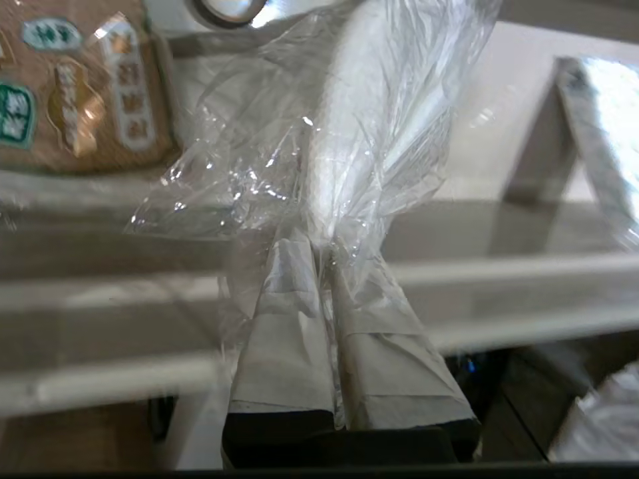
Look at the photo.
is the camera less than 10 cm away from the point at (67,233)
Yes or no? No
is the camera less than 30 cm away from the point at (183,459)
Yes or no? No
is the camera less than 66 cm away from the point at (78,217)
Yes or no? Yes
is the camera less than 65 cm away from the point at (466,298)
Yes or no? Yes
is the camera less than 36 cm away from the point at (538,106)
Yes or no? No
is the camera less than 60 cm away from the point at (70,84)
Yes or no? Yes
